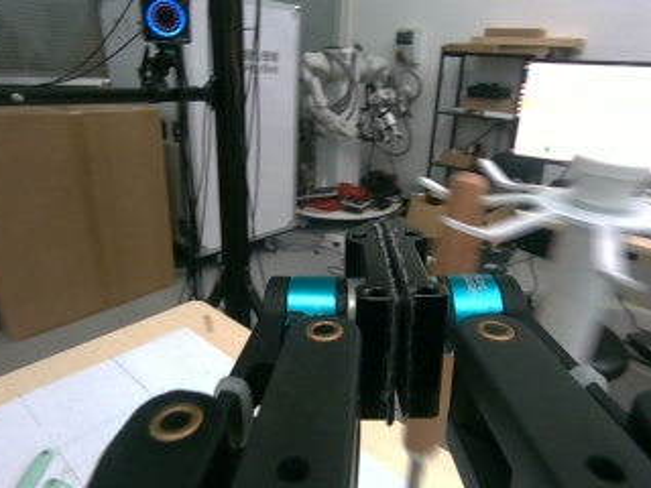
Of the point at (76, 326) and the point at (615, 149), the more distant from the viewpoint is the point at (76, 326).
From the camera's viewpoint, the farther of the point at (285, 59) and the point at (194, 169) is the point at (285, 59).
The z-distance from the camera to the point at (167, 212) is 2.16 m.
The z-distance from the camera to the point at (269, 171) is 2.59 m.
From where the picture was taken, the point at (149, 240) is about 2.13 m away.
